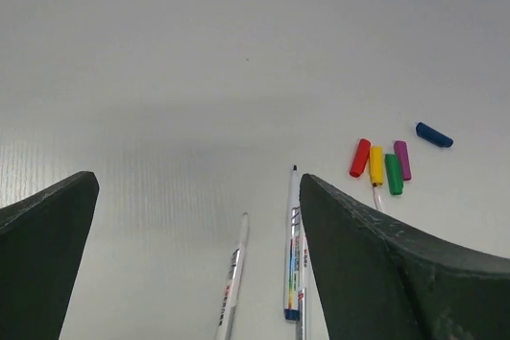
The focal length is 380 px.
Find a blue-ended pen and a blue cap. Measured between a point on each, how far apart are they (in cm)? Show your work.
Blue-ended pen: pixel (291, 250), depth: about 32.3 cm
Blue cap: pixel (433, 134), depth: about 41.2 cm
Offset across the image: about 20.3 cm
Depth offset = 41.2 - 32.3 = 8.9 cm
Straight-line distance = sqrt(offset across the image^2 + depth offset^2) = sqrt(20.3^2 + 8.9^2) = 22.2 cm
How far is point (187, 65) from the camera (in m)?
0.384
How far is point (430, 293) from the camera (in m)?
0.061
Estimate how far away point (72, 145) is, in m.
0.320
